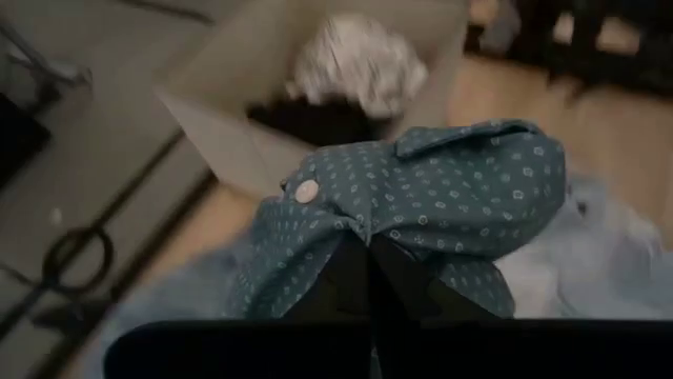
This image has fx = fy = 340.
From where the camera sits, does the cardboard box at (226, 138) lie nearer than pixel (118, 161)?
Yes.
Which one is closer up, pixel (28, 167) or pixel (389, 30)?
Pixel (389, 30) is nearer.
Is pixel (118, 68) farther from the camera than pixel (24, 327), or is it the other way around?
Pixel (118, 68) is the farther one.
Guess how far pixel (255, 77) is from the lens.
508 mm from the camera.
